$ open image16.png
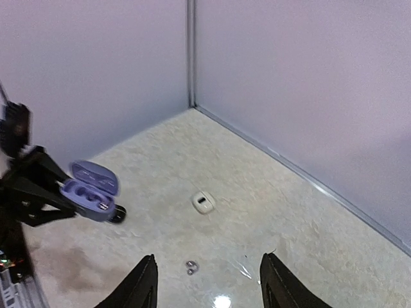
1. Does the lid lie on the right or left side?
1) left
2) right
1)
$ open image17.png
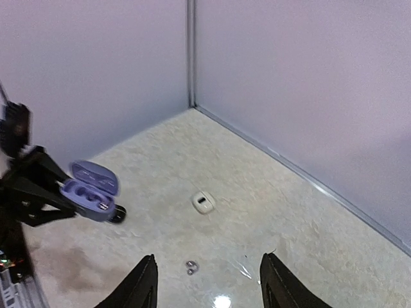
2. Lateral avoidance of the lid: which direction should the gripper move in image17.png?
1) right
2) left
1)
